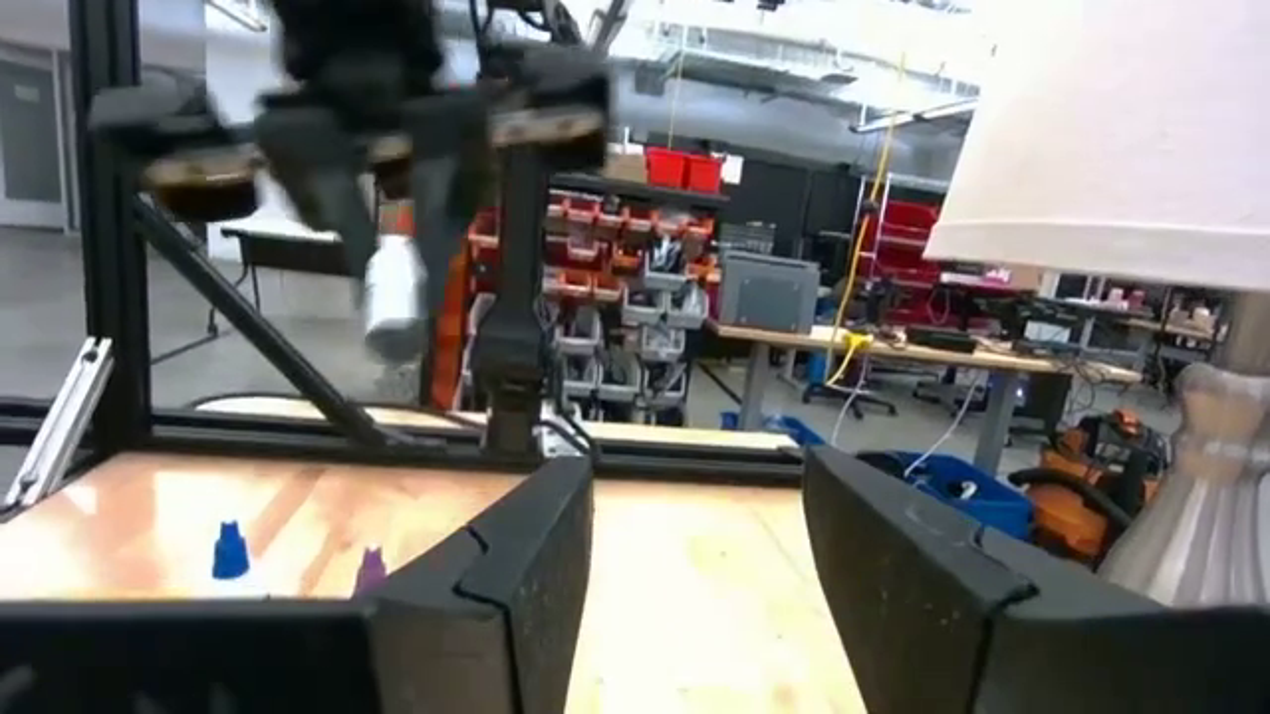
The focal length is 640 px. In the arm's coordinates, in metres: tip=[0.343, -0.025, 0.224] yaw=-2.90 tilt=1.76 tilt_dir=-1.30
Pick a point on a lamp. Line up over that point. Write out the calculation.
Lamp: pixel (1114, 175)
Going straight down, the gripper lands: below the image
Offset right in the image ≈ 0.127 m
Offset up in the image ≈ 0.097 m
Image right, in the arm's axes = (cos(yaw), sin(yaw)) = (cos(-2.90), sin(-2.90)) = (-0.971, -0.239)
Image up, in the arm's axes = (-sin(yaw), cos(yaw)) = (0.239, -0.971)
Move = offset right × image right + offset up × image up = 0.127 × (-0.971, -0.239) + 0.097 × (0.239, -0.971) = (-0.100, -0.125) m
Target = tip + move = (0.343, -0.025) + (-0.100, -0.125) = (0.243, -0.150) m
Length of the move = √((-0.100)² + (-0.125)²) = 0.160 m
Already lined up (within 0.02 m)? 0.160 ≥ 0.02, so no
